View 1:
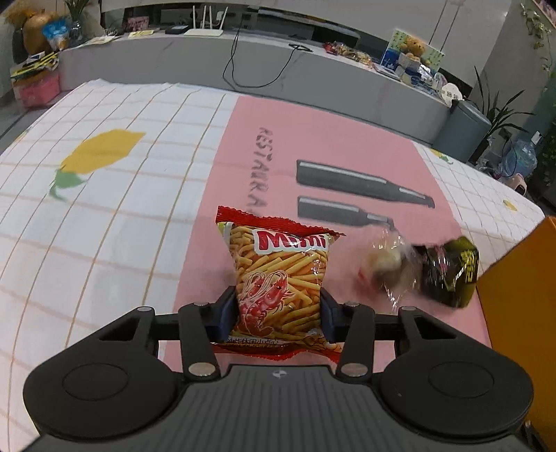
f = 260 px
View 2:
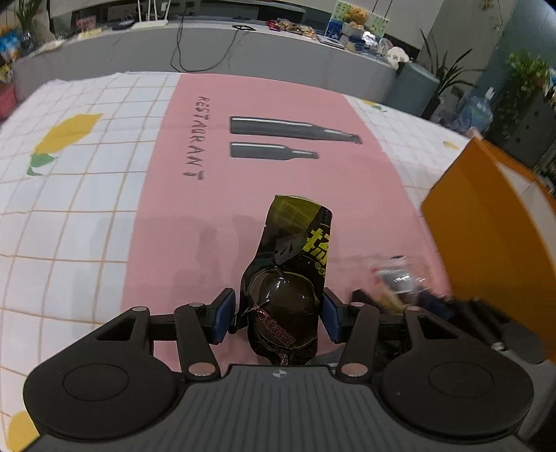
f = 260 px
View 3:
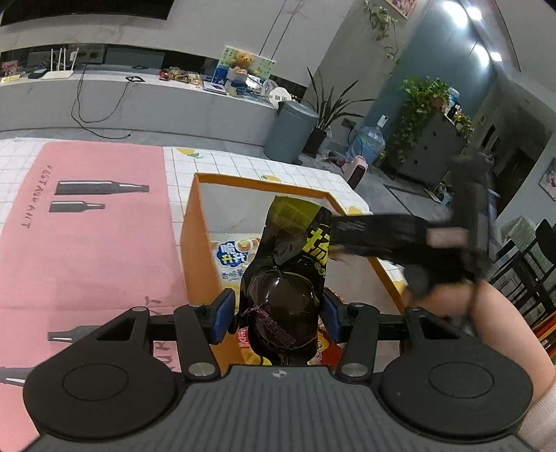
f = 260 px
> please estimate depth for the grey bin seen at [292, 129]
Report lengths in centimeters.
150.6 centimetres
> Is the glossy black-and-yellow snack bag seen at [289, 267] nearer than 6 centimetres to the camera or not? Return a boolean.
false
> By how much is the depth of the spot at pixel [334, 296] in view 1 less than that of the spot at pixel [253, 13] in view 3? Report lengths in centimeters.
102.0 centimetres
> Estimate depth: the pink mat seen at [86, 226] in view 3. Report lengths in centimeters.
29.2 centimetres
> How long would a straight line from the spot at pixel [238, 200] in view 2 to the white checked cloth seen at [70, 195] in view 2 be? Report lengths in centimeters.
16.7 centimetres
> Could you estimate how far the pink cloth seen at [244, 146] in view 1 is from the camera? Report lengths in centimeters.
26.4 centimetres
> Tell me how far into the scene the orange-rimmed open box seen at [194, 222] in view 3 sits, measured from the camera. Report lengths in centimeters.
26.2 centimetres
